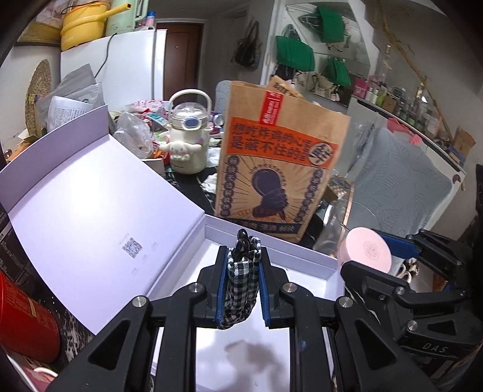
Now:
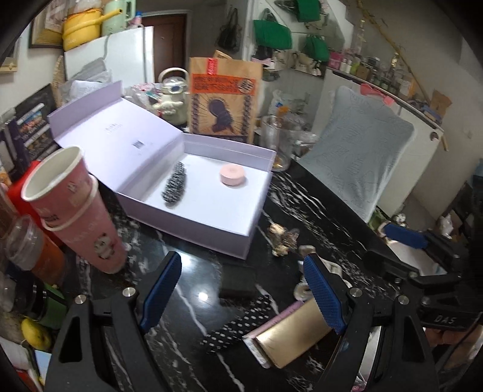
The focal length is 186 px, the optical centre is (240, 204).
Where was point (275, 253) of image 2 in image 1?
out of view
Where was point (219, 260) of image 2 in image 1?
out of view
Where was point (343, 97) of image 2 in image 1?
[382, 141]
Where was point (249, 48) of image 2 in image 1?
[269, 66]
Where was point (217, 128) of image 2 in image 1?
[261, 213]
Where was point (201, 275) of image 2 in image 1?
out of view
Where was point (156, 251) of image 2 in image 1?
out of view
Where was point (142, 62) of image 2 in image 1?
[151, 71]
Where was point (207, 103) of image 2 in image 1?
[251, 174]
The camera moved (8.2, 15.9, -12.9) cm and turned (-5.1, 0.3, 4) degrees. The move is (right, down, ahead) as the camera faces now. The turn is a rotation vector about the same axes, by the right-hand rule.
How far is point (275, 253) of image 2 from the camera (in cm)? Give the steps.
Match in image 1: out of view, so can't triangulate
Depth by eye ≈ 25.8 cm
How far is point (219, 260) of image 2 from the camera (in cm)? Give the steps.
Match in image 1: out of view, so can't triangulate
Depth by eye ≈ 25.6 cm
